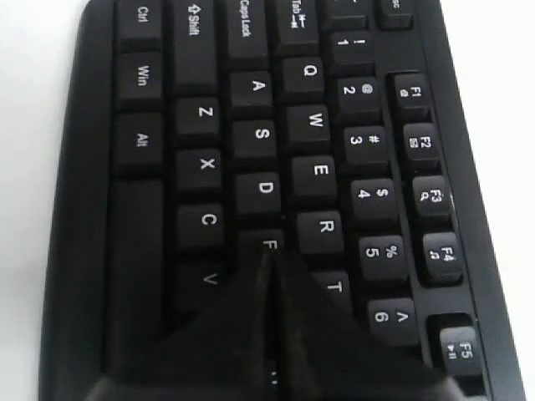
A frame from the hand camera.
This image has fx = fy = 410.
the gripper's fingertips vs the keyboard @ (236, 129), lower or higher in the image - lower
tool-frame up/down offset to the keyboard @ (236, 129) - 4.2 cm up
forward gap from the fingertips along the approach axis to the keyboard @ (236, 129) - 3.8 cm
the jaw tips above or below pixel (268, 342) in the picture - above
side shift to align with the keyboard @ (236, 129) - 1.1 cm left
